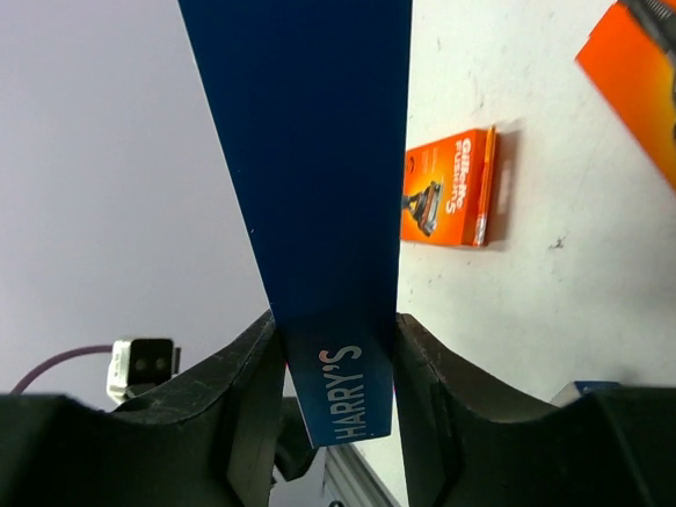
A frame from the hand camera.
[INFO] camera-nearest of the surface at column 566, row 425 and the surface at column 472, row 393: The surface at column 566, row 425
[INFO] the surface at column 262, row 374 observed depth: 10.3 cm
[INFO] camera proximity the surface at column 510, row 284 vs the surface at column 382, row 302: The surface at column 382, row 302
